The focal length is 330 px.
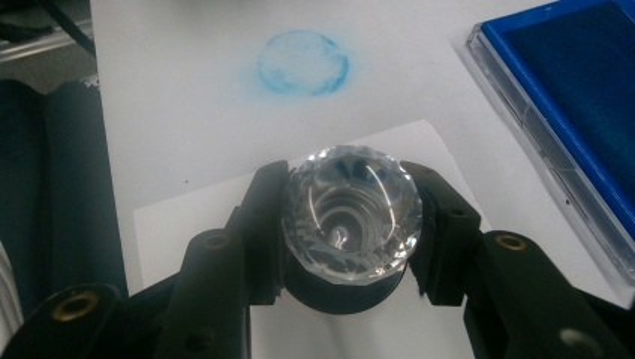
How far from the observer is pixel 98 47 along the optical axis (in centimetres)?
18.1

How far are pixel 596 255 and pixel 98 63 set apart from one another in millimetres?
260

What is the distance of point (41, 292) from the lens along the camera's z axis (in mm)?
167

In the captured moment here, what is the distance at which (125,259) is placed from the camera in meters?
0.138

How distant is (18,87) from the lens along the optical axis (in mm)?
219

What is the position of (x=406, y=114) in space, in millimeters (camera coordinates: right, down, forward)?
(45, -33, 163)

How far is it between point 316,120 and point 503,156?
0.091 meters

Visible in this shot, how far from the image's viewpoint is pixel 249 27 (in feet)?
0.607

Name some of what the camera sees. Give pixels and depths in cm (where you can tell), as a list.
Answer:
- white paper sheet (186, 217): 14.4 cm
- faceted clear knob (352, 208)

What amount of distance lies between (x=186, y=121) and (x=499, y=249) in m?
0.147

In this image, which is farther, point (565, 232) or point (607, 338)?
point (565, 232)

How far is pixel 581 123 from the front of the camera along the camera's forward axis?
0.145 meters

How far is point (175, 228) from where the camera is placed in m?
0.143

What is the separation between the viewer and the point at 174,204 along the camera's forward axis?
14.7 cm

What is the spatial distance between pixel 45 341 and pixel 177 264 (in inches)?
3.56

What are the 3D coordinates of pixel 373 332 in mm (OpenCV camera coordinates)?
(22, 60, 126)

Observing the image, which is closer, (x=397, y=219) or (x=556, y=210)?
(x=397, y=219)

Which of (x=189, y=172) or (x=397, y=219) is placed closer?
(x=397, y=219)
